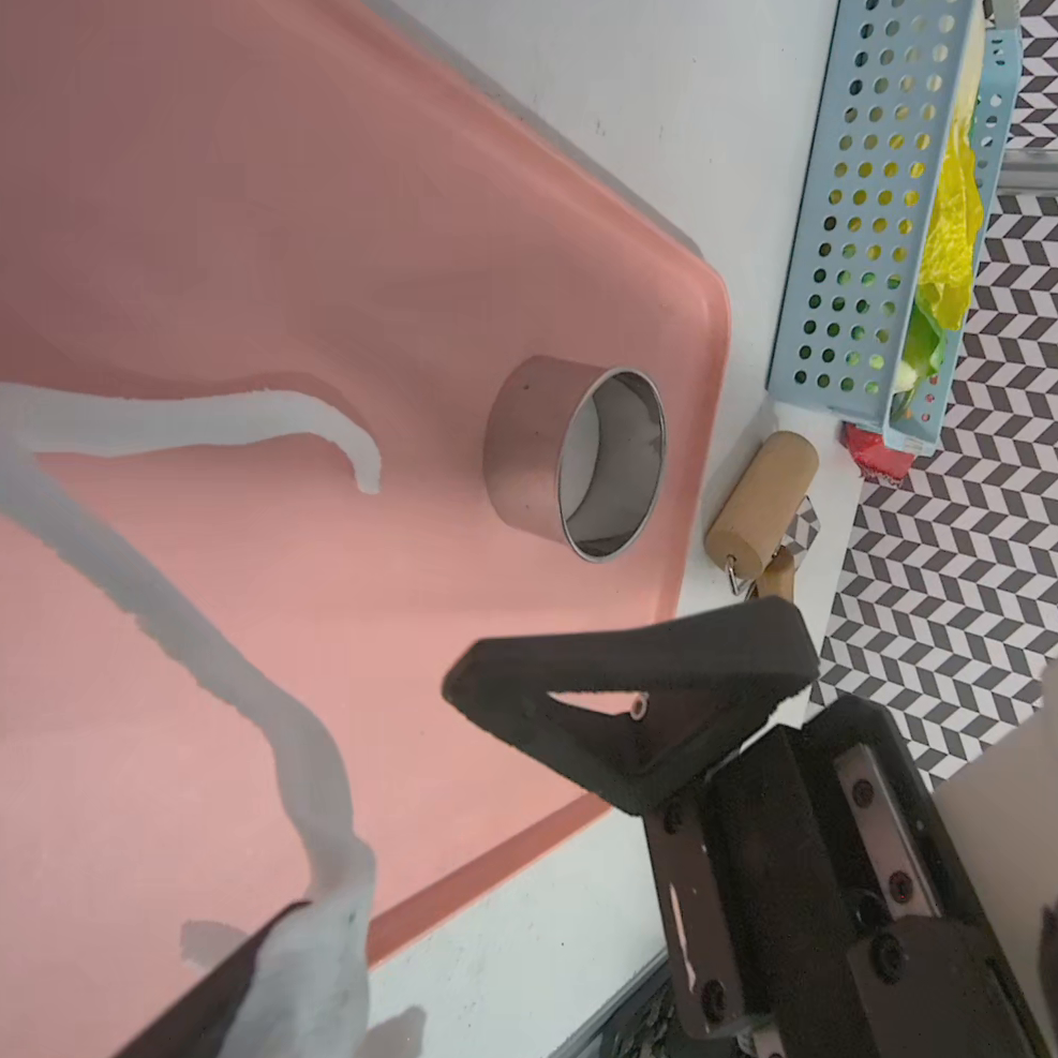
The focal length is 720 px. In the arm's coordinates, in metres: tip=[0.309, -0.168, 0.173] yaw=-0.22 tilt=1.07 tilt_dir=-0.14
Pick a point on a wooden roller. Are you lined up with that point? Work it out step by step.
Wooden roller: pixel (760, 493)
Where the gripper would land if lowered vertically: (36, 595)
Gap right in the picture ≈ 0.364 m
Gap up in the picture ≈ -0.103 m, ignoring height (the point only appears above the landing spot because of the viewpoint)
Picture right, in the arm's axes = (cos(yaw), sin(yaw)) = (cos(-0.22), sin(-0.22)) = (0.976, -0.218)
Picture up, in the arm's axes = (-sin(yaw), cos(yaw)) = (0.218, 0.976)
Move = gap right × picture right + gap up × picture up = 0.364 × (0.976, -0.218) + (-0.103) × (0.218, 0.976) = (0.333, -0.180) m
New position = tip + move = (0.309, -0.168) + (0.333, -0.180) = (0.642, -0.348) m
Distance to move = √(0.333² + (-0.180)²) = 0.379 m
Lined up (within 0.02 m)? 0.379 ≥ 0.02, so no
